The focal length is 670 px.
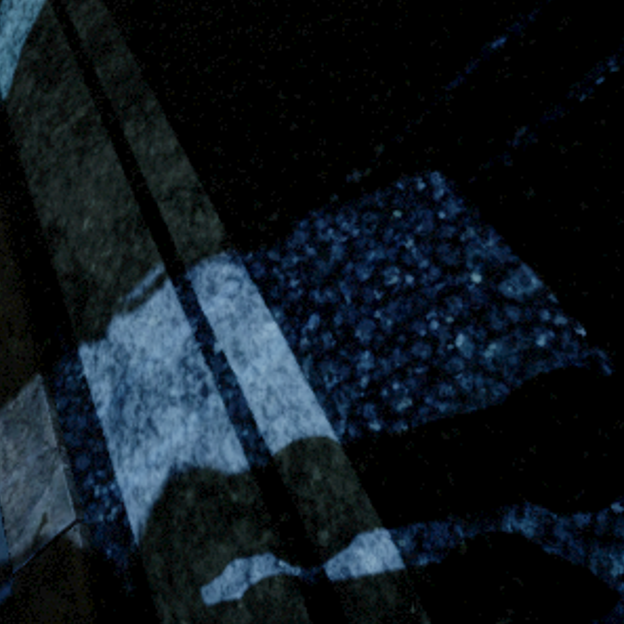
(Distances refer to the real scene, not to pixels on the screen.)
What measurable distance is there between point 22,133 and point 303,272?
1.84 m

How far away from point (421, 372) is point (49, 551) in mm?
1280

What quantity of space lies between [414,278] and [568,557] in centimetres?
75

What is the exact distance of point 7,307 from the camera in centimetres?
271

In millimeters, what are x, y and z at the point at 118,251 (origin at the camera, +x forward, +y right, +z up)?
(2499, -684, 235)

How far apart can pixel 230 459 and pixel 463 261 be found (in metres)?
0.85

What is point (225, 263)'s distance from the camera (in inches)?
86.9

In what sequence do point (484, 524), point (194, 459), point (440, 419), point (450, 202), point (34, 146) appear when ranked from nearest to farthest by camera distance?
point (484, 524), point (440, 419), point (450, 202), point (194, 459), point (34, 146)

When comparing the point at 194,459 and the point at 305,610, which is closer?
the point at 305,610

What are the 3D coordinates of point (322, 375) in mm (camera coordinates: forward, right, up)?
(1906, 37, -161)

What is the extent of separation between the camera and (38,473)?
237 centimetres

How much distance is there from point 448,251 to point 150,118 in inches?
56.5

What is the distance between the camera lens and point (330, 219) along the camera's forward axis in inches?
79.7

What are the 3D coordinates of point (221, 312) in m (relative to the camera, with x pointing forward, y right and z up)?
(2.16, -0.27, 0.01)

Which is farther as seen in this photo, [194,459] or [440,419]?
[194,459]

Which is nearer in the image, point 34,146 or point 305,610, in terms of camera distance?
point 305,610

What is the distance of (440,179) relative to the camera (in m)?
1.85

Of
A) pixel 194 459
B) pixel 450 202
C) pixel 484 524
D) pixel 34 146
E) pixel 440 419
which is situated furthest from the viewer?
pixel 34 146

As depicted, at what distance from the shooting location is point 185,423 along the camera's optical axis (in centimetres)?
212

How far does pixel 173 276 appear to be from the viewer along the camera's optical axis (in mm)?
2318

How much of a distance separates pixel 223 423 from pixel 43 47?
222cm

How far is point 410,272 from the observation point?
1.83m

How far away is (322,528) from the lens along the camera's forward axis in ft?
5.89
